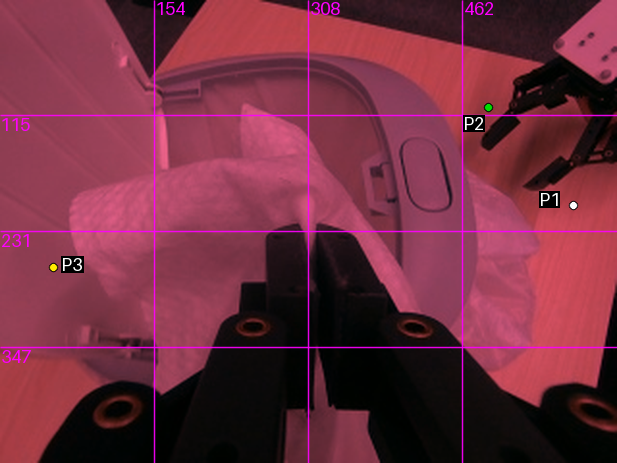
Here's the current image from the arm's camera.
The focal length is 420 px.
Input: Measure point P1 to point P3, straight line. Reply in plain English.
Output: I get 0.498 m.
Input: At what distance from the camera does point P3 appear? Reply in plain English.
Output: I'd say 0.144 m.
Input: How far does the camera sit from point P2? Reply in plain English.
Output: That's 0.528 m.
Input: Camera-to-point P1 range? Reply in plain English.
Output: 0.471 m, roughly.
